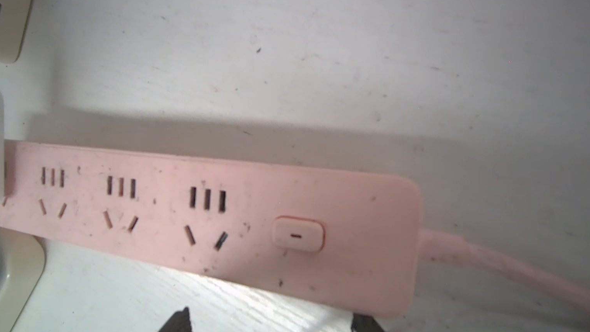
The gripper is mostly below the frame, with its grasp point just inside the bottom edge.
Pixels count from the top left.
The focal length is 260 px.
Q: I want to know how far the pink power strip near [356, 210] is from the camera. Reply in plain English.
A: Roughly 8.5 centimeters.
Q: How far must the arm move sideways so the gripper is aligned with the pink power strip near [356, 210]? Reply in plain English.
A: About 2.9 centimeters to the right, I think.
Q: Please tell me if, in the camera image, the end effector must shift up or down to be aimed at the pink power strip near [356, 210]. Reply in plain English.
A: The gripper should go up.
